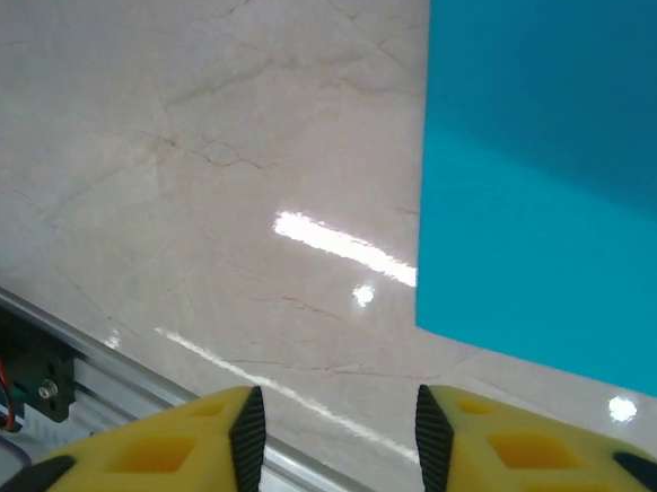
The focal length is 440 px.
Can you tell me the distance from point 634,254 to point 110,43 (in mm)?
251

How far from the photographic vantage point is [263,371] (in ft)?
0.814

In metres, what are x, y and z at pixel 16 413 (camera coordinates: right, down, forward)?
(-0.263, 0.141, 0.375)

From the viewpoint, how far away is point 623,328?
0.162 m

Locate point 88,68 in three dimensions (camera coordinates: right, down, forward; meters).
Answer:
(-0.126, -0.094, 0.232)

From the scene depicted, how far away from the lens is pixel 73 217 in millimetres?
273

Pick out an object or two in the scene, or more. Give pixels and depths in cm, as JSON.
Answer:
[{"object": "paper", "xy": [564, 194], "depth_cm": 15.8}, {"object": "rail", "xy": [136, 384], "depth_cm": 29.8}]

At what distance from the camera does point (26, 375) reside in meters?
0.329

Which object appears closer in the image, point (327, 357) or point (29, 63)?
point (327, 357)

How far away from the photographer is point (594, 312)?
0.538 feet

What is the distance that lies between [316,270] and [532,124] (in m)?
0.111

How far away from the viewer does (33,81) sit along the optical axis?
9.89 inches

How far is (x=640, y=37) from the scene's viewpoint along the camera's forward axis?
0.136m

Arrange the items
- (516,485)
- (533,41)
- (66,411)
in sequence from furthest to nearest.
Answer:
(66,411), (533,41), (516,485)

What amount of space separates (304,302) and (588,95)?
0.486ft

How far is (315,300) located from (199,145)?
96 mm

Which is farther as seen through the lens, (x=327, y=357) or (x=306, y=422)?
(x=306, y=422)

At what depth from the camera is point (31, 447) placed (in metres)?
0.389
